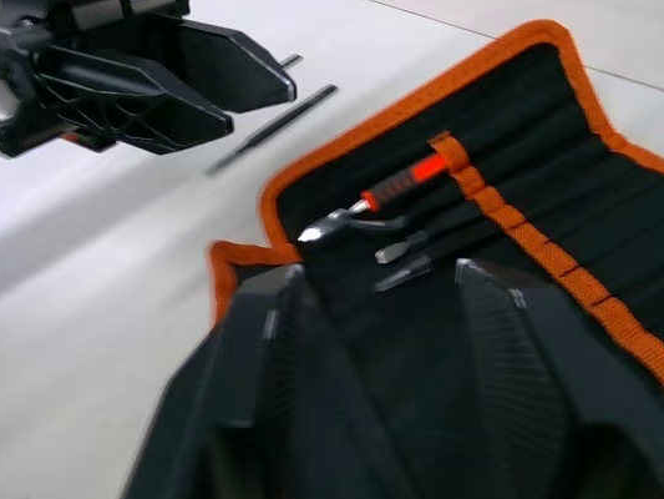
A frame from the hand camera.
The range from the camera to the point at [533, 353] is 7 cm.
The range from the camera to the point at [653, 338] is 16 cm.
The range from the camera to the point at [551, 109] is 23 cm.
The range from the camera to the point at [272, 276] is 9 cm.
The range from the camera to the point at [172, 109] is 15 cm.
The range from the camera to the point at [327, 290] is 22 cm.
